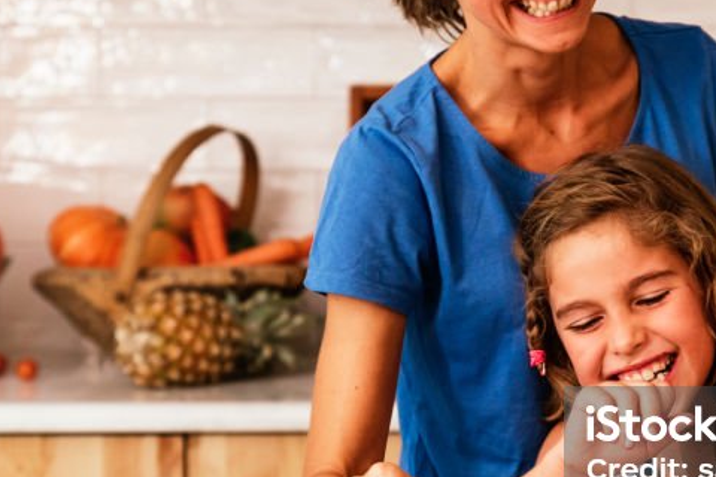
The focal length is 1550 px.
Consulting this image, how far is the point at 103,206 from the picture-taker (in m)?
3.19

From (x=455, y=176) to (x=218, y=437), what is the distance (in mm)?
913

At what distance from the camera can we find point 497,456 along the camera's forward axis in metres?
1.84

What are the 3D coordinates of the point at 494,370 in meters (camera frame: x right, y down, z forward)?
(0.16, 0.16, 1.82)

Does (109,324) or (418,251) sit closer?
(418,251)

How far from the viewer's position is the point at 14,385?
2.83m

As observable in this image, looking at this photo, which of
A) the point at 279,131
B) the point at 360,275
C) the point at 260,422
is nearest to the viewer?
the point at 360,275

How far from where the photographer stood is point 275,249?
2885 millimetres

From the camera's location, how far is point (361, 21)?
10.4 feet

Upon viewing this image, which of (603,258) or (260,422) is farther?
(260,422)

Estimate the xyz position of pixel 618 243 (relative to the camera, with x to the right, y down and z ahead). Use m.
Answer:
(0.30, 0.01, 1.75)

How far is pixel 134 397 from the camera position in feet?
8.66

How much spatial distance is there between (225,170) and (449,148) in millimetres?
1442

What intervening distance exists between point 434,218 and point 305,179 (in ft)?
4.74

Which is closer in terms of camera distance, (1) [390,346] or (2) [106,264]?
(1) [390,346]

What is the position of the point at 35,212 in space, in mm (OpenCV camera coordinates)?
(-668, -54, 3232)

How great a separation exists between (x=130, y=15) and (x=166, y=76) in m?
0.15

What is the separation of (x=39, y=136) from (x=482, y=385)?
1.66 metres

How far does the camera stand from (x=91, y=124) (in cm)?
322

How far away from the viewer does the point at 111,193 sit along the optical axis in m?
3.22

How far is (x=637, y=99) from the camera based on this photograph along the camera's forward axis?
75.2 inches

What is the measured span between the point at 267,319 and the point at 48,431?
1.55ft

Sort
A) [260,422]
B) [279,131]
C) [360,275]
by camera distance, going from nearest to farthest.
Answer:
[360,275]
[260,422]
[279,131]
